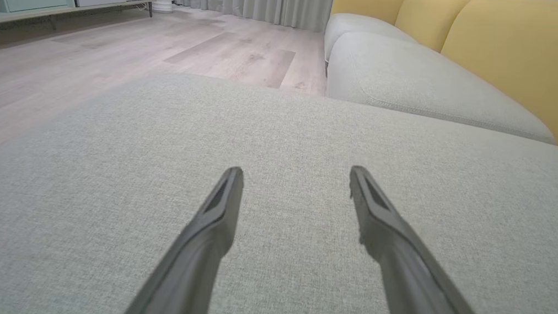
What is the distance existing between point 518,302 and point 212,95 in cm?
41.5

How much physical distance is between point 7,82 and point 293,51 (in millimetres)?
1854

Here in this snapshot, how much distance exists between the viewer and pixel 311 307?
0.572 feet

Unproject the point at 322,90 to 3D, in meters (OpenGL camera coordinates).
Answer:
(0.264, 0.404, -1.607)

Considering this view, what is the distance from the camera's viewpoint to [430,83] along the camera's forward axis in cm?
71.1

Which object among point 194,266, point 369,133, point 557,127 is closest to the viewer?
point 194,266

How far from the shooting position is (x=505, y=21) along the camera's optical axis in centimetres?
96.9

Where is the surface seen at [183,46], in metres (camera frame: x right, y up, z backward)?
(-0.683, 0.790, -1.937)

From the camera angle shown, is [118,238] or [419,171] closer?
[118,238]

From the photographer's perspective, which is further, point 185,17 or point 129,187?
point 185,17

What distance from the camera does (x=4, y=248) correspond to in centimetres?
18.6

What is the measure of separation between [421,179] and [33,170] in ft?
1.24

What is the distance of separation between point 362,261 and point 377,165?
12.7 centimetres

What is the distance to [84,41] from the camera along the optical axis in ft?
5.67

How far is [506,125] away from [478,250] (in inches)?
22.86

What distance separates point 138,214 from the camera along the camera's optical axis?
21.5cm

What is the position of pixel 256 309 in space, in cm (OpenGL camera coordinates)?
(-1.5, -9.7, -17.2)

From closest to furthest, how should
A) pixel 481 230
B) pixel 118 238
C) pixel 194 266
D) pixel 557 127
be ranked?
1. pixel 194 266
2. pixel 118 238
3. pixel 481 230
4. pixel 557 127

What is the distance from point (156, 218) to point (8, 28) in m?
2.42

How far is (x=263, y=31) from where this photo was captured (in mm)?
2939

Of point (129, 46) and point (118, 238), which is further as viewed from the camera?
point (129, 46)

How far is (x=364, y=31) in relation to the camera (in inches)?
60.47

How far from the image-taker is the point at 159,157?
272 mm
